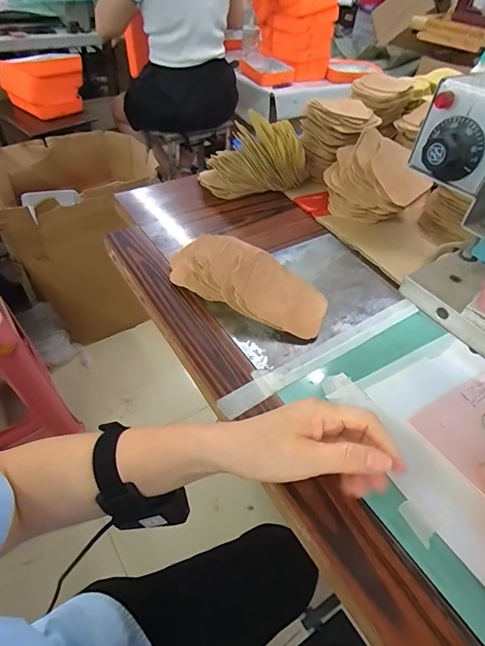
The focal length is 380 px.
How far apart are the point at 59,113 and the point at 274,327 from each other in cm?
132.2

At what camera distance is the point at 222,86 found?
1.394m

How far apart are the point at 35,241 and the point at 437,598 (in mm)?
1119

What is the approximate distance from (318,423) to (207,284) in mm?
229

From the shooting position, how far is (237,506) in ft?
3.452

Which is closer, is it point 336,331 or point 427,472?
point 427,472

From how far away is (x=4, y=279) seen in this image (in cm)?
126.1

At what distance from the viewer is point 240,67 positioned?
70.02 inches

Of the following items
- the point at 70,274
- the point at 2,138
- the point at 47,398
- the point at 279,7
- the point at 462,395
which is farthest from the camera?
the point at 279,7

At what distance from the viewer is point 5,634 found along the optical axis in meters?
0.239

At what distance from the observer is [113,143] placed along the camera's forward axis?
4.228 feet

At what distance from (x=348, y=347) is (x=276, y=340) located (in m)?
0.080

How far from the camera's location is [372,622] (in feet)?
0.875

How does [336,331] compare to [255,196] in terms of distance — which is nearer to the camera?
[336,331]

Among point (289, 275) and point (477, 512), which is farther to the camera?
point (289, 275)

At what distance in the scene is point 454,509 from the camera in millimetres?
310

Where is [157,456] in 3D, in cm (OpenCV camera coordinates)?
(-6.9, 10.9, 31.0)

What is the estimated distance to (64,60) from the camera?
50.19 inches

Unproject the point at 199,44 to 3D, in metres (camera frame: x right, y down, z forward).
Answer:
(-0.146, -0.932, 1.287)

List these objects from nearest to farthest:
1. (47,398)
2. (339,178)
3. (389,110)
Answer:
(339,178) < (389,110) < (47,398)

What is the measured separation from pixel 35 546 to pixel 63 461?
74.8 centimetres

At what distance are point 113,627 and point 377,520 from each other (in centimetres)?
32.0

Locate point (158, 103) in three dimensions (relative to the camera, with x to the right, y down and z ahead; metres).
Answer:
(-0.303, -0.784, 1.365)
